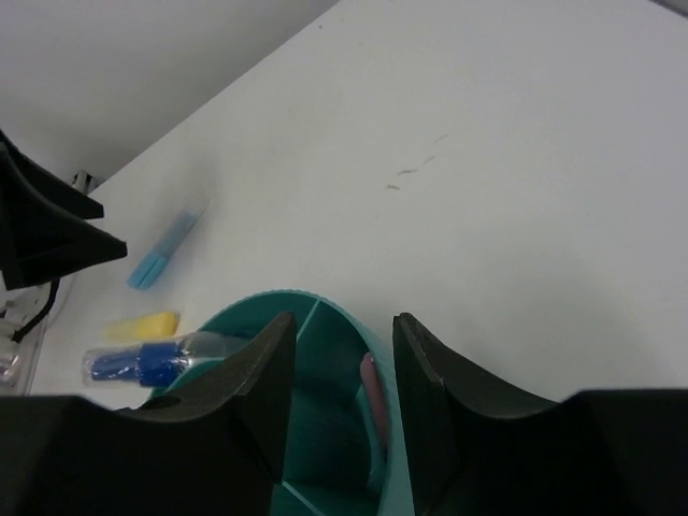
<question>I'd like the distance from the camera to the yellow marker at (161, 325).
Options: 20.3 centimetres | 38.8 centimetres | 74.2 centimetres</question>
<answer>38.8 centimetres</answer>
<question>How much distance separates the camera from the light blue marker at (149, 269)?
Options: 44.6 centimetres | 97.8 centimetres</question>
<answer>44.6 centimetres</answer>
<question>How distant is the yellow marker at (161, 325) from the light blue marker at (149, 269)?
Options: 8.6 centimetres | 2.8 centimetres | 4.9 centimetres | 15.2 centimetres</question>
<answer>8.6 centimetres</answer>
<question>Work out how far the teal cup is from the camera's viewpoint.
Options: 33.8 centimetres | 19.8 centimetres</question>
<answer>19.8 centimetres</answer>
